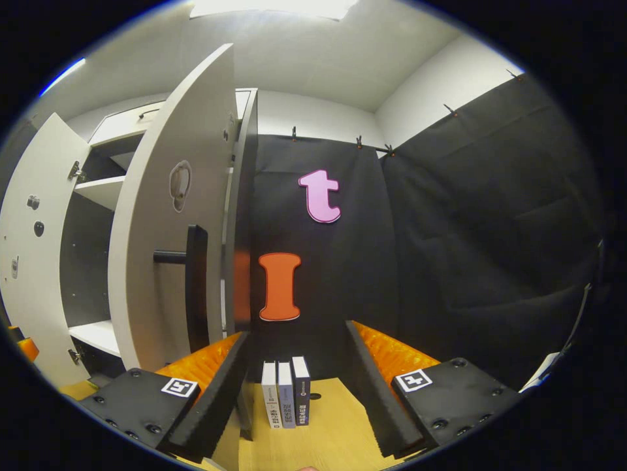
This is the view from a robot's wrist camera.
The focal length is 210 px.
Is the point at (300, 377) nearer than 80 centimetres to the camera or not? (yes/no) Answer: Yes
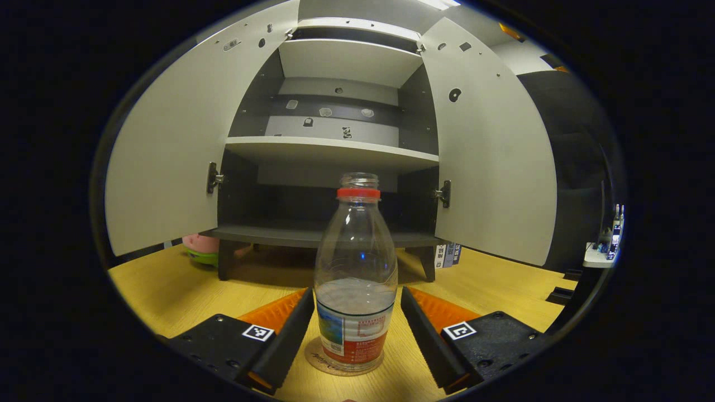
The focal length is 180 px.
Is the point at (235, 261) nearer than 60 centimetres to the camera or not? (yes/no) Answer: Yes
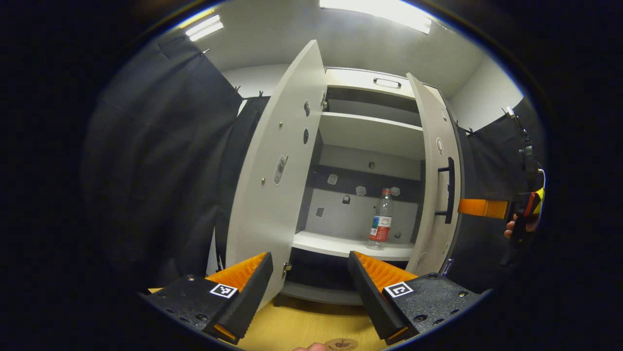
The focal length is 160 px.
Is the bottle near (381, 222) nearer than 30 centimetres to the camera or not? (yes/no) Answer: No
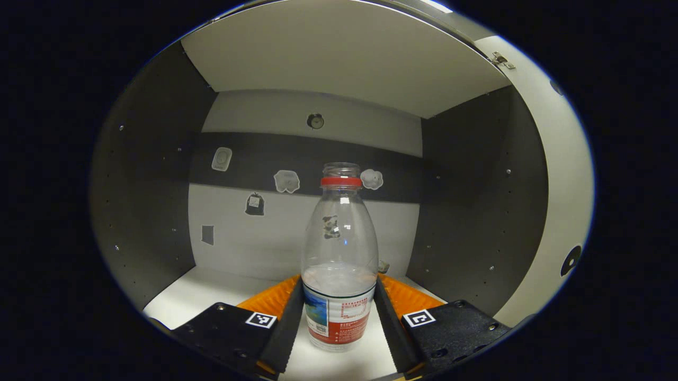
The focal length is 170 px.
Is the bottle near (339, 264) nearer than 7 centimetres to the camera or not? (yes/no) Answer: No
